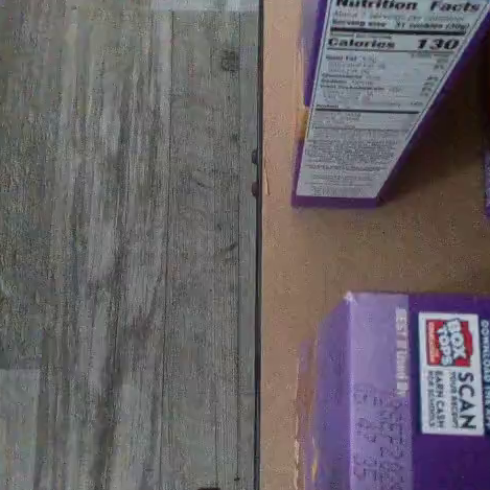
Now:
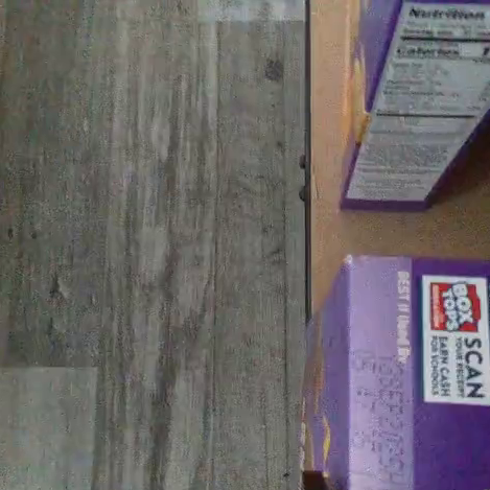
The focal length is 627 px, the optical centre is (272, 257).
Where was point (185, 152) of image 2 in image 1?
[135, 144]
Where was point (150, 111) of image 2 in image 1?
[100, 101]
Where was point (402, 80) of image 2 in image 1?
[338, 74]
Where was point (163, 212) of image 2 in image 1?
[112, 207]
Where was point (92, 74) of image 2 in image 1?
[38, 62]
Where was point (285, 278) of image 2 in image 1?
[238, 276]
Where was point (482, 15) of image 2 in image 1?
[414, 5]
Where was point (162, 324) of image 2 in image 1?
[109, 324]
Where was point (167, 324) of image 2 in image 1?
[115, 323]
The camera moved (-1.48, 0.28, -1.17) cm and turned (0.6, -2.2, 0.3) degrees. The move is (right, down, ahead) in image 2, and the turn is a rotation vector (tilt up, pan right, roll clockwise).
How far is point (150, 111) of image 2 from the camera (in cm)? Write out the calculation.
Match in image 1: (100, 101)
Lens distortion: small
Corrected for the turn = (100, 101) rotated by (-0.6, 2.2, -0.3) degrees = (125, 110)
Parallax in x = 125 − 150 = -25 px
Pixels from centre = 125 − 272 = -147 px
Depth = (focal length × move right − pixels from centre × move ahead) / parallax = (627 × (-1.48) − (-147) × (-1.17)) / (-25) = (-927.96 − 171.99) / (-25) = -1099.95 / (-25) = 44.0 cm
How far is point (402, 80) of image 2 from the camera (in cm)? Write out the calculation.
Match in image 1: (338, 74)
Lens distortion: small
Corrected for the turn = (338, 74) rotated by (-0.6, 2.2, -0.3) degrees = (361, 80)
Parallax in x = 361 − 402 = -41 px
Pixels from centre = 361 − 272 = 89 px
Depth = (focal length × move right − pixels from centre × move ahead) / parallax = (627 × (-1.48) − 89 × (-1.17)) / (-41) = (-927.96 − (-104.13)) / (-41) = -823.83 / (-41) = 20.1 cm
